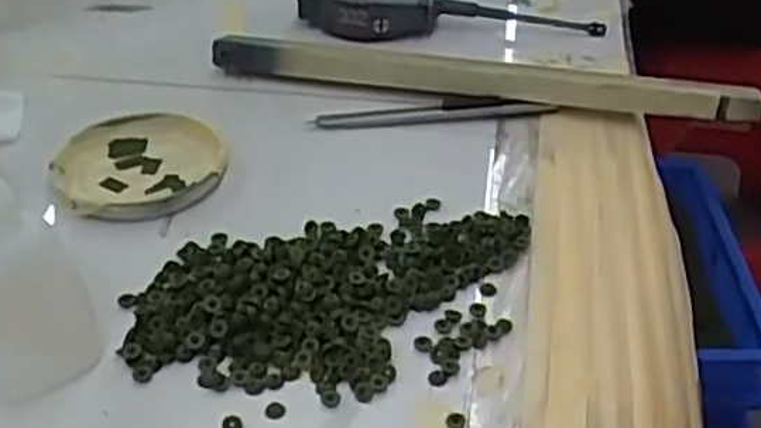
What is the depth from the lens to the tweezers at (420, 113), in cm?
49.6
